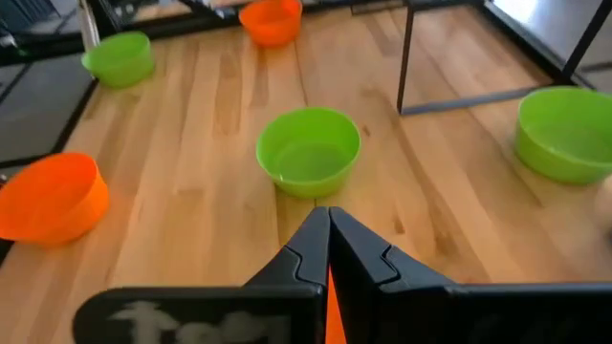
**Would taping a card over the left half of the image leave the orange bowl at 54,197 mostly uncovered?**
no

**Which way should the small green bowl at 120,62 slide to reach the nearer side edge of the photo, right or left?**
left

